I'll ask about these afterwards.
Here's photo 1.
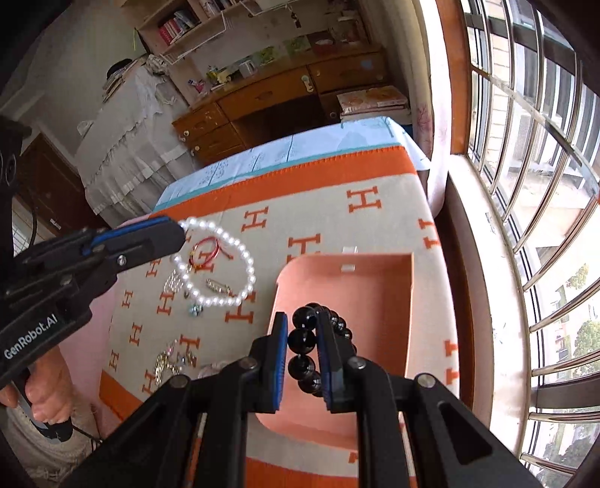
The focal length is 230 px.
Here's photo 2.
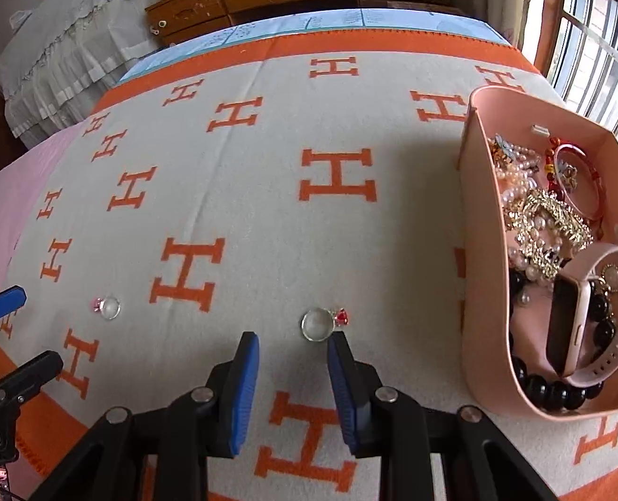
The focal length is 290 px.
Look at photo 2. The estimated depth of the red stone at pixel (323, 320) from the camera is 13 centimeters.
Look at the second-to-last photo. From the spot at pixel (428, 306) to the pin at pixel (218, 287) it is 28 centimeters.
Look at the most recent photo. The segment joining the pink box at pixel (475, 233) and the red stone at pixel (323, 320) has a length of 9 centimeters.
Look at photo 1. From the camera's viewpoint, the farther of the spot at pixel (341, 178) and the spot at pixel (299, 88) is the spot at pixel (299, 88).
